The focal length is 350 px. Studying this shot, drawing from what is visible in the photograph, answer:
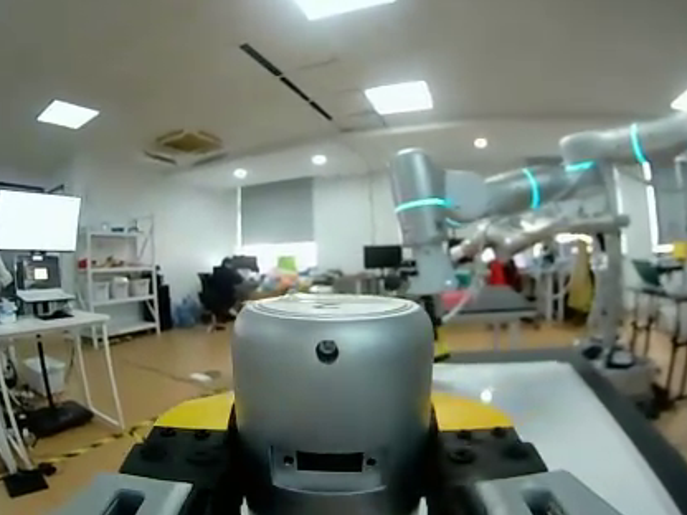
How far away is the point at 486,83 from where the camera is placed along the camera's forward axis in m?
2.898

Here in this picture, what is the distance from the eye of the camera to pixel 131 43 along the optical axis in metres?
1.857

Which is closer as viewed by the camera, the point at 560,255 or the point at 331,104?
the point at 331,104

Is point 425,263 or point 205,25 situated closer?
point 425,263

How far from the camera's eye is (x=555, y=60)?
2293mm

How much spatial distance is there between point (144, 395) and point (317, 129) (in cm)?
350.6

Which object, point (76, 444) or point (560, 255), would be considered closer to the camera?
point (76, 444)

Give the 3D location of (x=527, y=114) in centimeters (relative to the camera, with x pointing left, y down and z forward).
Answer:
(-221.1, -169.2, 352.4)

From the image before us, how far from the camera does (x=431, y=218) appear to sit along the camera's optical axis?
63.9 centimetres

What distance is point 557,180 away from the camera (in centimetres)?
71.7

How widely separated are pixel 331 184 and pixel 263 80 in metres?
3.005

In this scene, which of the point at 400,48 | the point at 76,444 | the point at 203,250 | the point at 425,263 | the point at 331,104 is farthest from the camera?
the point at 203,250

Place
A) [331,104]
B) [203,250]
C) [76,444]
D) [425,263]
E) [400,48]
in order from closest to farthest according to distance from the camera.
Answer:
1. [425,263]
2. [76,444]
3. [400,48]
4. [331,104]
5. [203,250]

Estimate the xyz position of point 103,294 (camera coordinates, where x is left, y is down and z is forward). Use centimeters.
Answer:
(306.2, 49.9, 369.8)

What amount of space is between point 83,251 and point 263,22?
12.301 ft

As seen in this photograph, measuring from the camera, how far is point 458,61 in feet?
8.366

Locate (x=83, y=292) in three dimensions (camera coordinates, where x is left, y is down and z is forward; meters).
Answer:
(3.403, 0.495, 3.656)

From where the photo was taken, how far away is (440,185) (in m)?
0.654

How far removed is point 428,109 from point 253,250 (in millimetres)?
3878

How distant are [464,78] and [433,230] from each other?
2.901 meters

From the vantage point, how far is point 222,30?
197.7cm

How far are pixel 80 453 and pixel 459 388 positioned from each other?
78.13 inches

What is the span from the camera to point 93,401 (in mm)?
1972
